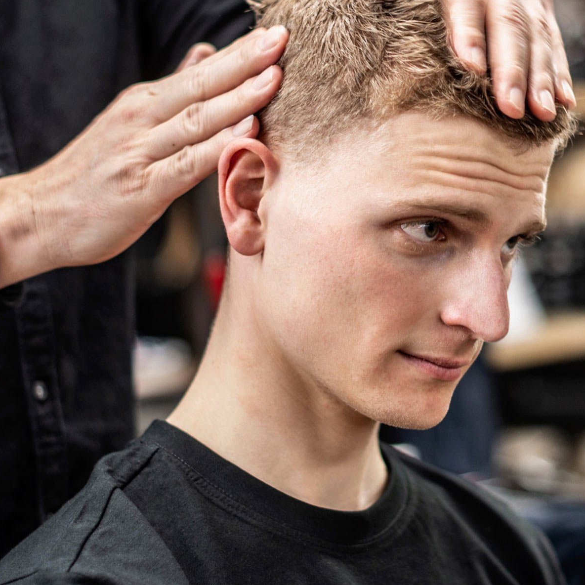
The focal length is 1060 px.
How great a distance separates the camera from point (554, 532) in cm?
211

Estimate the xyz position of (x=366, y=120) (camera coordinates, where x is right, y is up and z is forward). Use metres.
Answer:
(0.08, 0.18, 1.08)

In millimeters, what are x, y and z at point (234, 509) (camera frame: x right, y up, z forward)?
(-60, -227, 1127)

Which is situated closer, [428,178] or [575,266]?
[428,178]

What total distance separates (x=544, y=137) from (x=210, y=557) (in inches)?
21.7

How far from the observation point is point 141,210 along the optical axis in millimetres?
1068

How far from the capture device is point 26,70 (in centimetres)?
131

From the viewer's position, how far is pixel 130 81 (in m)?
1.46

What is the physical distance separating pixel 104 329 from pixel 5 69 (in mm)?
352

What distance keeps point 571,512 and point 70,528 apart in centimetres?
145

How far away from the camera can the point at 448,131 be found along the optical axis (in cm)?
106

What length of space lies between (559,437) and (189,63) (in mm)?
3081

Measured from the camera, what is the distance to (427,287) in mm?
1080

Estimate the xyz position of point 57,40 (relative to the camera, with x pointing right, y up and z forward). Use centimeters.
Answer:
(-30, 32, 134)

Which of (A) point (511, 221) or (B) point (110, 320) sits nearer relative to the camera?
(A) point (511, 221)

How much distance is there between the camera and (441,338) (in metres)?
1.09

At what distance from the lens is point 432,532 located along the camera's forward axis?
1.28 meters

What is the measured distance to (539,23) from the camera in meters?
1.05

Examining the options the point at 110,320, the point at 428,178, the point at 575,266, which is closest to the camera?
the point at 428,178

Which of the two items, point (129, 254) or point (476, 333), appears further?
point (129, 254)

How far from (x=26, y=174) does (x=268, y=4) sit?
0.39 metres

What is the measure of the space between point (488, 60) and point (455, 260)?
0.20m

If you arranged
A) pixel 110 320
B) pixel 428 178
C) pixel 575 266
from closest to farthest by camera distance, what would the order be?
pixel 428 178 < pixel 110 320 < pixel 575 266
